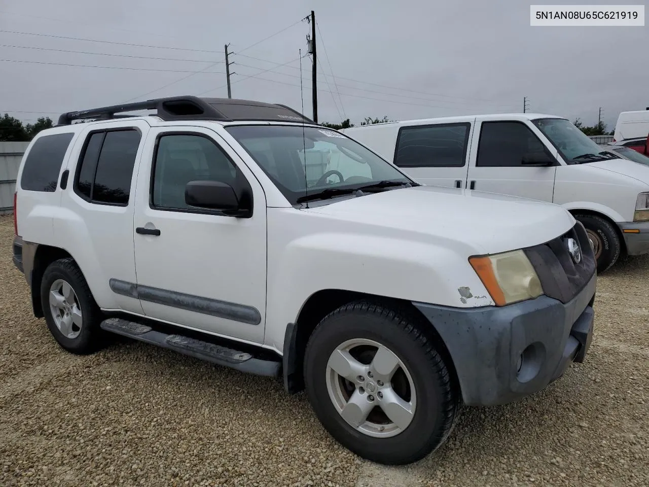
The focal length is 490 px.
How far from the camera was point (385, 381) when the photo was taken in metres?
2.31

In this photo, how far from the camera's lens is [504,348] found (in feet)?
6.68

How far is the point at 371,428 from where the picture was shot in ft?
8.00

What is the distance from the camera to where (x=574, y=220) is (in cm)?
294

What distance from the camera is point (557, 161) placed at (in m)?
5.91

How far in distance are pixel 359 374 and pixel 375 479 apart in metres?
0.51

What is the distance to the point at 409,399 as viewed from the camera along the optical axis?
92.0 inches

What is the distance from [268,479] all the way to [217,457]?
1.09 ft

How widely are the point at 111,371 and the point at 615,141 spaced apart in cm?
1484

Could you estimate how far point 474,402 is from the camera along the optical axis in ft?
6.95

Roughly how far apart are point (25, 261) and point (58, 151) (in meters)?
0.99

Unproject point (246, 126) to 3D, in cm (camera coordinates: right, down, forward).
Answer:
(-51, -76, 316)

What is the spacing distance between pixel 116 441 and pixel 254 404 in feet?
2.65

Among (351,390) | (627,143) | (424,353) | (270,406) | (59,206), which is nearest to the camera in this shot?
(424,353)

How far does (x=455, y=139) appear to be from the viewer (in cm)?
668

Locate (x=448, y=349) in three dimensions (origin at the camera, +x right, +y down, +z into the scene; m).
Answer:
(0.54, 0.46, 2.10)

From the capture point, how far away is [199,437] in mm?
2723

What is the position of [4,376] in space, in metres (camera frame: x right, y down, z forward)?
(-2.38, 0.99, 3.61)

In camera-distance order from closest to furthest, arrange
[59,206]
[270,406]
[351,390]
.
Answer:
[351,390], [270,406], [59,206]

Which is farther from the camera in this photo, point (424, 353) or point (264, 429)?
point (264, 429)

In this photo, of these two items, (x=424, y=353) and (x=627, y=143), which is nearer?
(x=424, y=353)

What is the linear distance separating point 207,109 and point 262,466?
2214 millimetres

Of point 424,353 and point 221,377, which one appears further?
point 221,377
